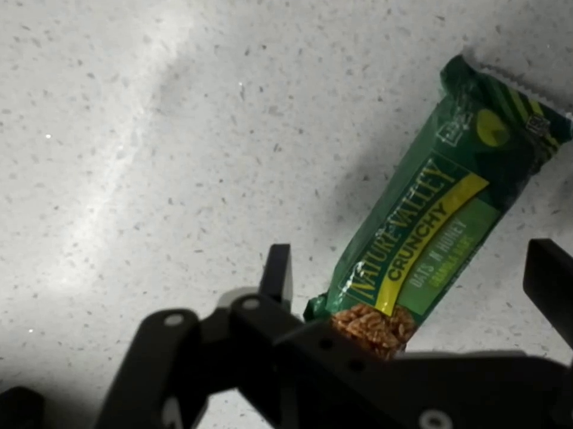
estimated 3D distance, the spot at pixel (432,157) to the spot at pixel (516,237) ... 6.2 cm.
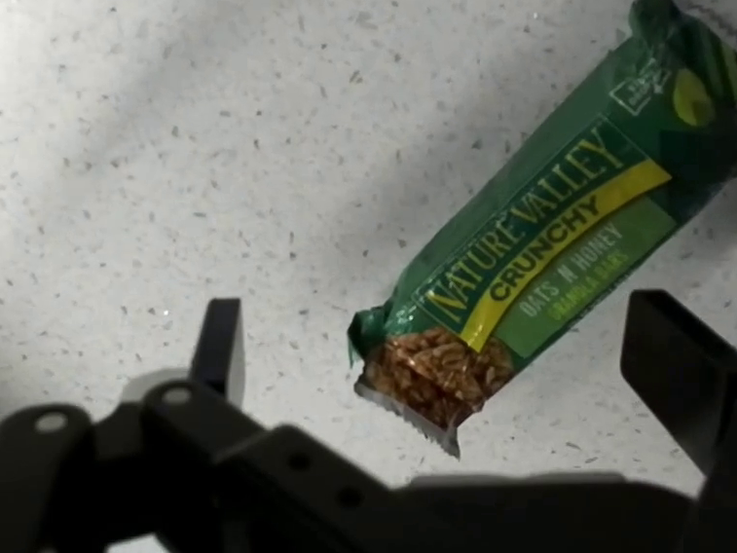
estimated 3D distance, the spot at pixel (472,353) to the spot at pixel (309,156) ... 6.9 cm.
